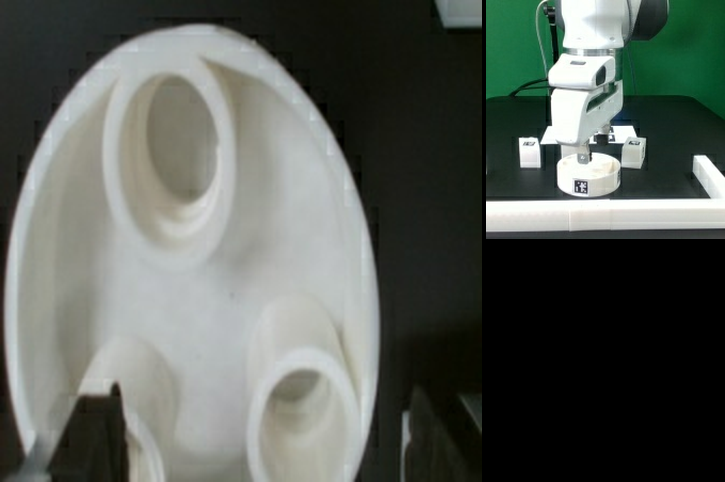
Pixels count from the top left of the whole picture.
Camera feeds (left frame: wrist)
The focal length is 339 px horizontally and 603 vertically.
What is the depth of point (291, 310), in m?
0.11
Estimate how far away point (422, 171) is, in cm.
11.7
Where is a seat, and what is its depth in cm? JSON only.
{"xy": [216, 280], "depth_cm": 11.6}
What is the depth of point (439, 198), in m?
0.12
